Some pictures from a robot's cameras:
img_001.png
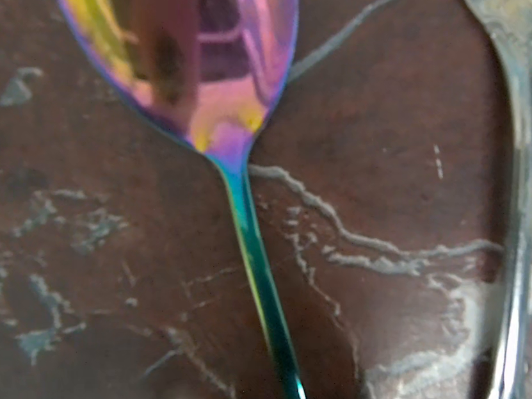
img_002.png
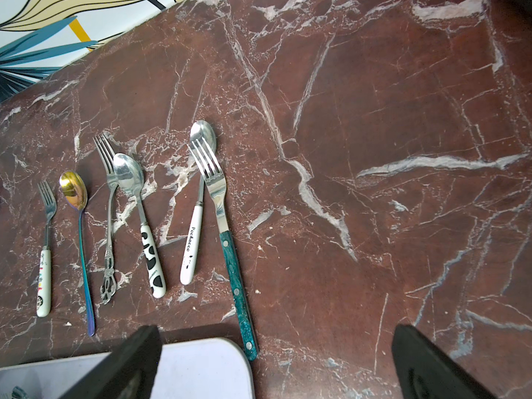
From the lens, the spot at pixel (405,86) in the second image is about 23.8 cm away.
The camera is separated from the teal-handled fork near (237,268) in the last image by 25.4 cm.
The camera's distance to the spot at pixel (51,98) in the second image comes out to 44.9 cm.
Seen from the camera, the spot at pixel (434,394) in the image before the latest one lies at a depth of 9.8 cm.
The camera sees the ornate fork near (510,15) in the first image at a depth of 7.8 cm.
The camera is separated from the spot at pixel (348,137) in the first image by 8.6 cm.
